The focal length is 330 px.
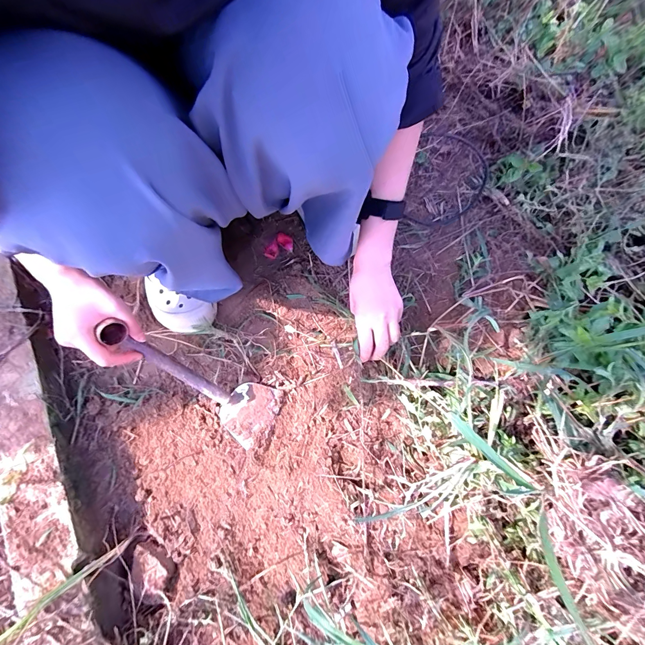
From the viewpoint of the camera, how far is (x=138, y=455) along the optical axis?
51.1 centimetres

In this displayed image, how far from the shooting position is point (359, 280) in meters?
0.438

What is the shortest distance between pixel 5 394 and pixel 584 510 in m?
0.707

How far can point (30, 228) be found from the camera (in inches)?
6.95

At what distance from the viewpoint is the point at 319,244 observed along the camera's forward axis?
0.453 m

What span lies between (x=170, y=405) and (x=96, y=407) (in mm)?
109

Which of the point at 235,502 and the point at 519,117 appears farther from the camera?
the point at 519,117

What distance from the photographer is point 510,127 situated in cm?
57.3

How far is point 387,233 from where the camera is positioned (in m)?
0.426

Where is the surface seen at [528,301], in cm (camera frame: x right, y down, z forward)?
(31.9, -3.3, 50.6)

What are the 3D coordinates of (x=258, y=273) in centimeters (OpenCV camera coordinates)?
(-11.5, -8.8, 58.6)

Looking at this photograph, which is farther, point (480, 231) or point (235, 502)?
point (480, 231)

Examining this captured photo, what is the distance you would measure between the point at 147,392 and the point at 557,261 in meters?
0.656

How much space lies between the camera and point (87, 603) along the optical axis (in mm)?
407

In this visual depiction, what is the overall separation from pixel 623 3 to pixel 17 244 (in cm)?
95.3

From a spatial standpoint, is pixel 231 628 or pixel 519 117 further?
pixel 519 117

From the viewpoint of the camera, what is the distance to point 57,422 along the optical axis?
0.465m

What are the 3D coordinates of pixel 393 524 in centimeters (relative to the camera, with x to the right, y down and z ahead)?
(10.3, 29.4, 47.7)

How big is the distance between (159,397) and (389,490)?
38.4cm

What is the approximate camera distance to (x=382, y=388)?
52.6cm

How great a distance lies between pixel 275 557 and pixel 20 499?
35.0 cm
